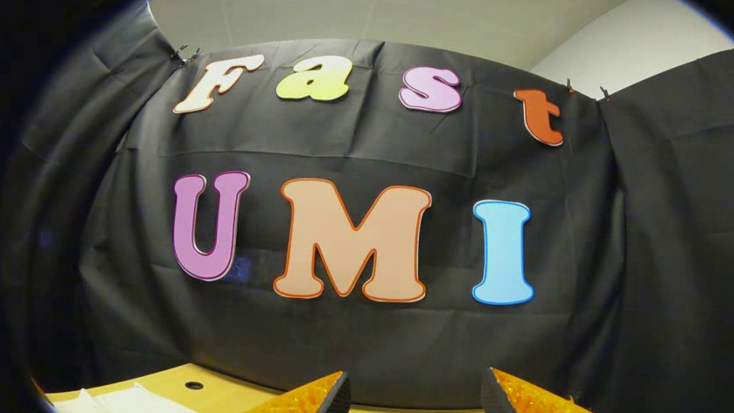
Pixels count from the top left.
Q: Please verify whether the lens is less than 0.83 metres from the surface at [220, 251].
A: yes
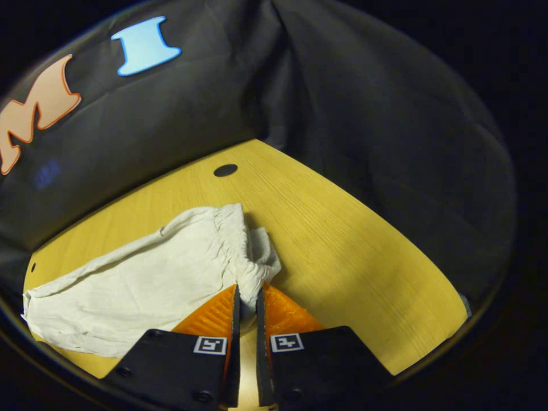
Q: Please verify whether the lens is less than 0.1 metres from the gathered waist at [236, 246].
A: no
